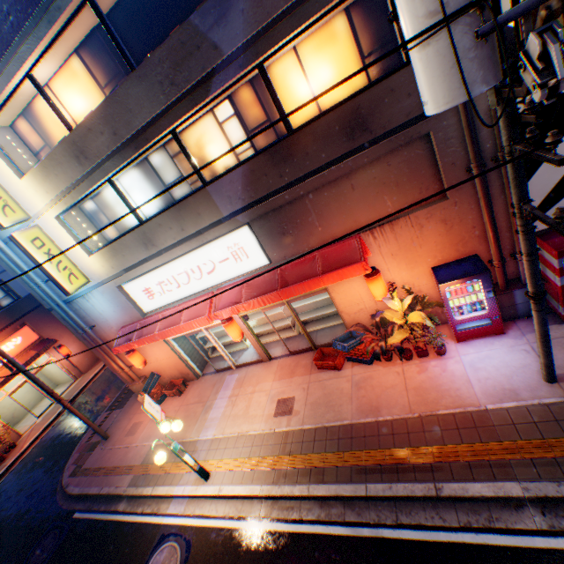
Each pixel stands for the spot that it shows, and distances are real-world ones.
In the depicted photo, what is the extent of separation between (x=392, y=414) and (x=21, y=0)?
13.2 m

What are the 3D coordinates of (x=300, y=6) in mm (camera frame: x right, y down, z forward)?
(371, -5390, 5520)

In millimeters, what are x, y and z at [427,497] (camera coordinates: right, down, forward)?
(2845, 4202, 5500)

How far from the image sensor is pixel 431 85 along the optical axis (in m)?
3.24

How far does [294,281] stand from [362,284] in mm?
2110

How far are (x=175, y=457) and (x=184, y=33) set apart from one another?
12.0 meters

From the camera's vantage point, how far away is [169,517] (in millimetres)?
8055

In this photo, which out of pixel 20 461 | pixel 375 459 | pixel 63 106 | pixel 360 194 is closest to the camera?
pixel 375 459

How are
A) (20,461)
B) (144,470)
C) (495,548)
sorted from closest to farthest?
1. (495,548)
2. (144,470)
3. (20,461)

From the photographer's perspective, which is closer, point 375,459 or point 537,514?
point 537,514

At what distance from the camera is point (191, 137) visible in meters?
8.27

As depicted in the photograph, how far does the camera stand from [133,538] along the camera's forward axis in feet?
26.5

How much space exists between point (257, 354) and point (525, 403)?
8805 mm

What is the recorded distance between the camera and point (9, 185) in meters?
9.30

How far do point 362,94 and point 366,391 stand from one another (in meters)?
7.44

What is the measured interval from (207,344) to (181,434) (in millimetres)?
4298

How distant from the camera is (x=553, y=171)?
591 centimetres

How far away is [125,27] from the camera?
23.6ft

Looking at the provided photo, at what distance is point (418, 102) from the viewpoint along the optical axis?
593cm

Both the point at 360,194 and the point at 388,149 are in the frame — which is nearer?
the point at 388,149

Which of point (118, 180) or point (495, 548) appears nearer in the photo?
point (495, 548)

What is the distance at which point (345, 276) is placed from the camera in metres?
7.37

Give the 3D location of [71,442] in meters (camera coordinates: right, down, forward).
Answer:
(-10.61, 8.12, 14.23)
